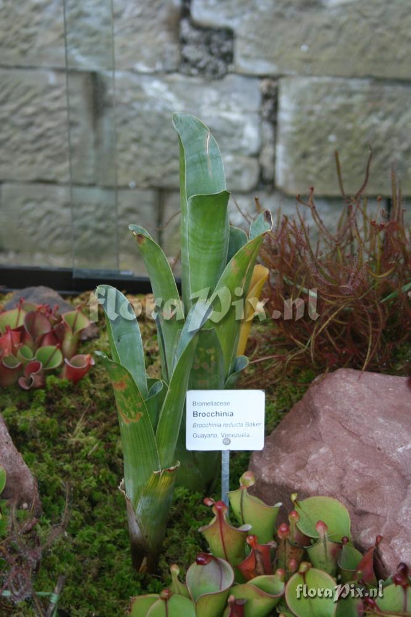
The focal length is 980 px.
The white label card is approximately nine centimetres in width.
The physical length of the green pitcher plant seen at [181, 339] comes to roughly forty-nine centimetres.
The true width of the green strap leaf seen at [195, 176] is five centimetres.
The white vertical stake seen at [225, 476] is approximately one centimetre in width.
